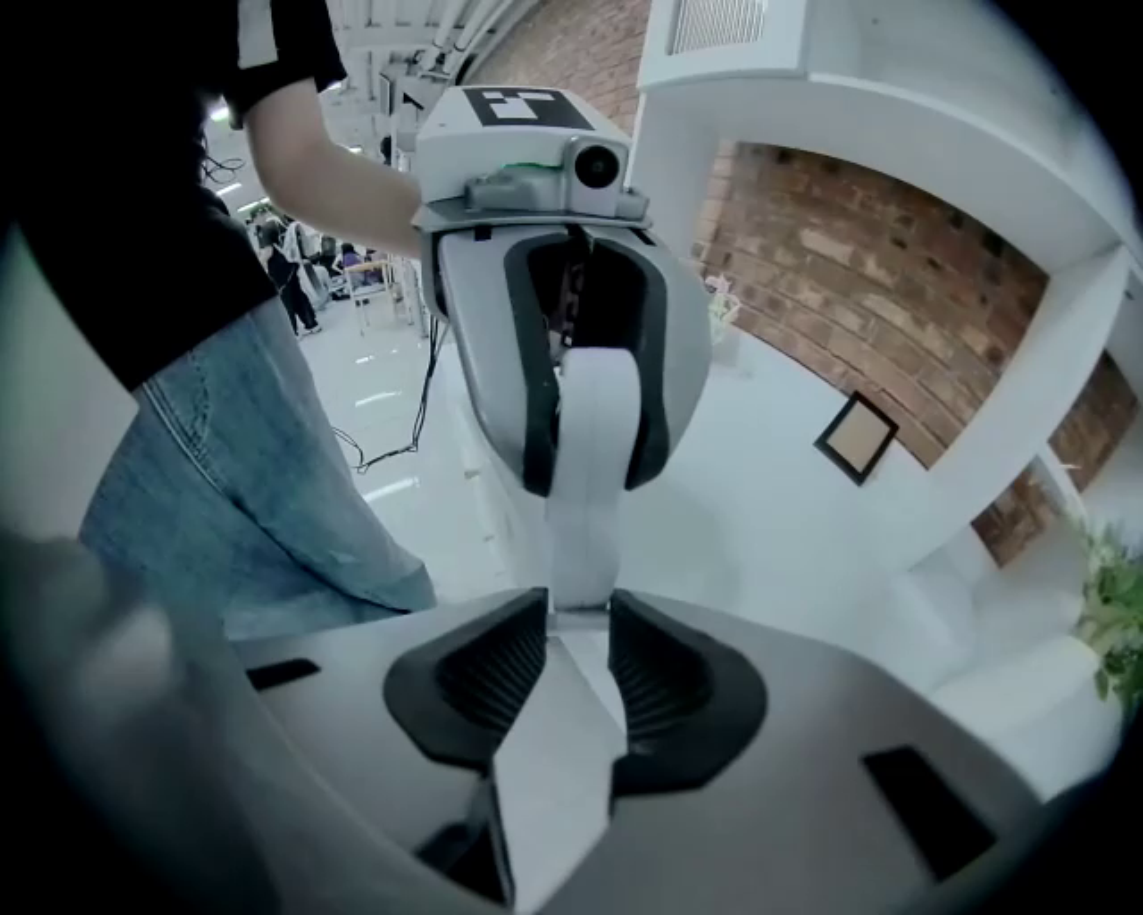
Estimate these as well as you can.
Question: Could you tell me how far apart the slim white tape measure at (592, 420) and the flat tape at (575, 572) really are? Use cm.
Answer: They're about 4.8 centimetres apart.

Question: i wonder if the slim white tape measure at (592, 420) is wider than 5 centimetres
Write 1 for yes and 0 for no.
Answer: 0

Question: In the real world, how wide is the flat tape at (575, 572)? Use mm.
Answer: Around 23 millimetres across.

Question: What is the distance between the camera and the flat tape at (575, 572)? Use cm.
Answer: The depth is 8.3 centimetres.

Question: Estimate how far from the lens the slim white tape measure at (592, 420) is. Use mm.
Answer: It's about 74 millimetres away.

